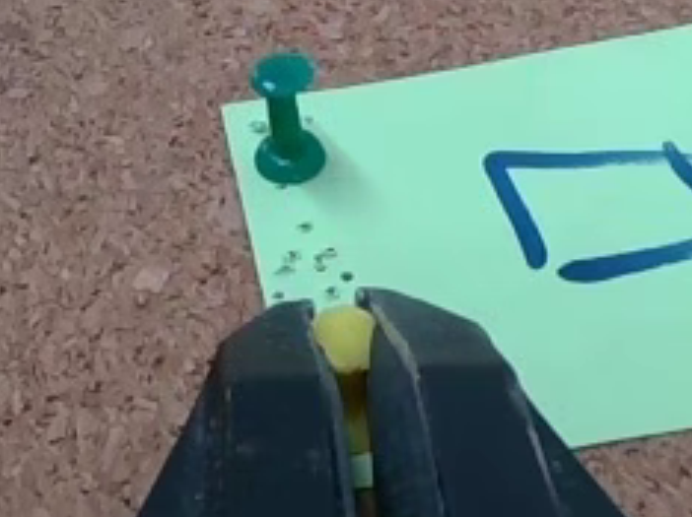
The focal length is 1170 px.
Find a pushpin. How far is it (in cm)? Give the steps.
Location: (291, 155)
Endpoints: (285, 54), (290, 184)
Span in the image = √((290 − 285)² + (184 − 54)²) = 130 px
Physical span ≈ 1.4 cm
Depth = focal length × physical span ÷ span in the image = 1170 × 1.4 ÷ 130 = 12.6 cm
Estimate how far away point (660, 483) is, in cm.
10.3
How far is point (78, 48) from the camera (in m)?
0.142
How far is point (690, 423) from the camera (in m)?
0.106
